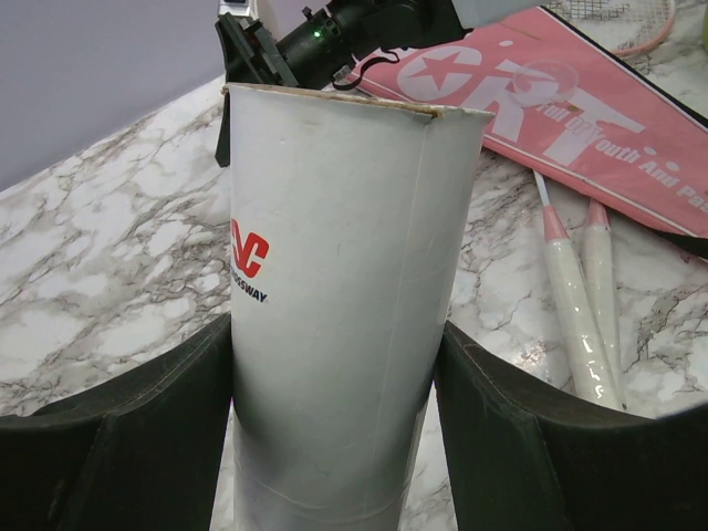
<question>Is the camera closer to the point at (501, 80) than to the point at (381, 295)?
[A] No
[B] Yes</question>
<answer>[A] No</answer>
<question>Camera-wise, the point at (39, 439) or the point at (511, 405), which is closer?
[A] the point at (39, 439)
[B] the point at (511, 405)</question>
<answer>[A] the point at (39, 439)</answer>
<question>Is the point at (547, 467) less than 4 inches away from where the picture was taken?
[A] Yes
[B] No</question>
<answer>[A] Yes</answer>
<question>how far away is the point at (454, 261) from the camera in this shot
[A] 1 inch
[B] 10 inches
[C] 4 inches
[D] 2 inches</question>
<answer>[C] 4 inches</answer>
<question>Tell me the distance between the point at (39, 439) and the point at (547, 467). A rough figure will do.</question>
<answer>3 inches</answer>
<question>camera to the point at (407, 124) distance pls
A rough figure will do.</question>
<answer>3 inches</answer>
